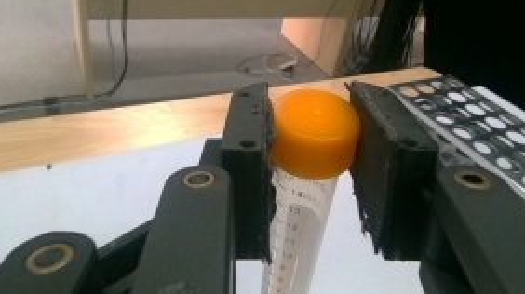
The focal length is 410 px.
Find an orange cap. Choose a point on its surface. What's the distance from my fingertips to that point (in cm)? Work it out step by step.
Where the fingertips would meet: pixel (303, 118), depth ≈ 11.2 cm
Orange cap: pixel (315, 118), depth ≈ 10.1 cm
Ahead = object depth - fingertip depth = 10.1 - 11.2 = -1.1 cm
Right of the fingertips ≈ 0.2 cm
Down from the fingertips ≈ 0.0 cm
Straight-line distance = √(ahead² + right² + down²) = √((-1.1)² + 0.2² + 0.0²) = 1.1 cm
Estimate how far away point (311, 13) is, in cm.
174.9
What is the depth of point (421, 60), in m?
1.585
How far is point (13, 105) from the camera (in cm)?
148.8
